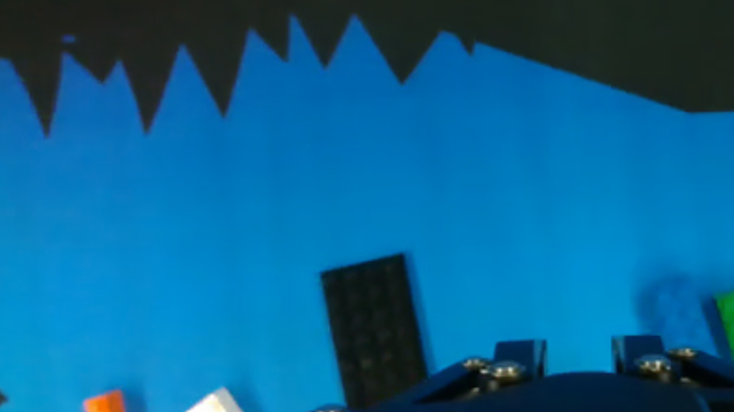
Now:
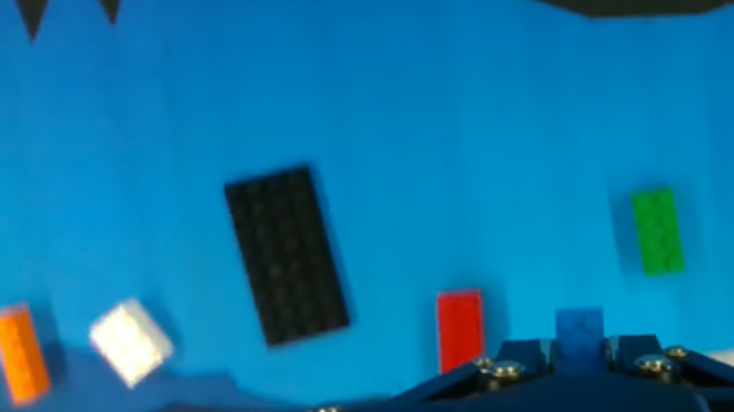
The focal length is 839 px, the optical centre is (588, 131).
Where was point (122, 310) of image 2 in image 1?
[212, 398]
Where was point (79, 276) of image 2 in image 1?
[175, 367]
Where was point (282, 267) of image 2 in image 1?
[374, 362]
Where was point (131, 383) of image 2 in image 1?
out of view
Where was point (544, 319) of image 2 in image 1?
out of view
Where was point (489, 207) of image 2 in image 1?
[583, 304]
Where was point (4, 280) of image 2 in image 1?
[103, 369]
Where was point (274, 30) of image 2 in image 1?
[378, 124]
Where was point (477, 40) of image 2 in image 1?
[574, 133]
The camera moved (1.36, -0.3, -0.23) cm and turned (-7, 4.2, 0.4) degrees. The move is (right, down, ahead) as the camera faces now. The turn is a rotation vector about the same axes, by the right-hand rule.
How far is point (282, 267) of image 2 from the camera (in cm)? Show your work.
In image 1: (374, 362)
Lens distortion: small
Corrected for the turn = (374, 362) rotated by (7, -4.2, -0.4) degrees = (315, 260)
Disparity in x = 315 − 282 = 33 px
Pixels from centre = 315 − 588 = -273 px
Depth = (focal length × move right − pixels from centre × move ahead) / disparity = (839 × 1.36 − (-273) × (-0.23)) / 33 = (1141.04 − 62.79) / 33 = 1078.25 / 33 = 32.7 cm
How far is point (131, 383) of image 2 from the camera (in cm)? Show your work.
In image 1: out of view, so can't triangulate
Depth ≈ 31.5 cm
